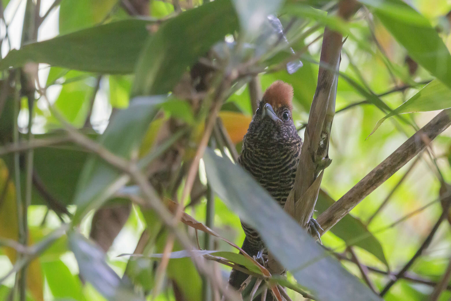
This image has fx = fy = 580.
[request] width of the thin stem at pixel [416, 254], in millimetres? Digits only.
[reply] 4
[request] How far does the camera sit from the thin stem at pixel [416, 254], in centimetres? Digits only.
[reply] 46.5
